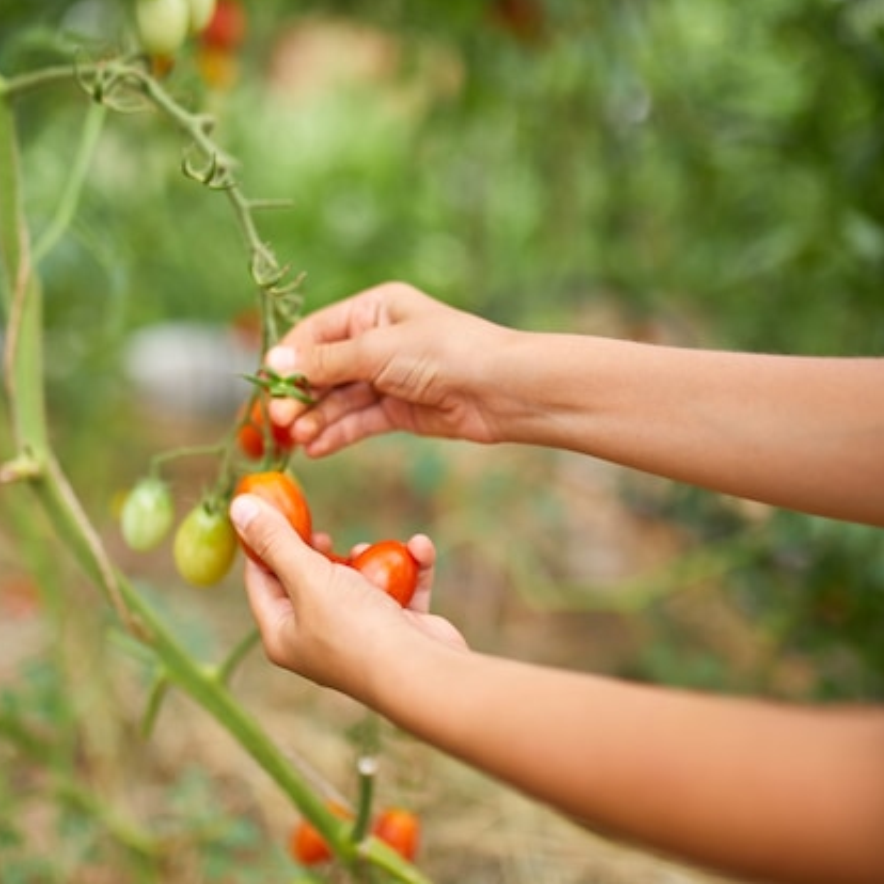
check: width of the small cherry tomato at pixel x=203, y=545 < 1.7cm? Write 1 for yes and 0 for no. Answer: 0
For a two-finger grasp, how wide is the ripe red tomato at pixel x=278, y=500 in centimetres? Digits only. Answer: 3.6
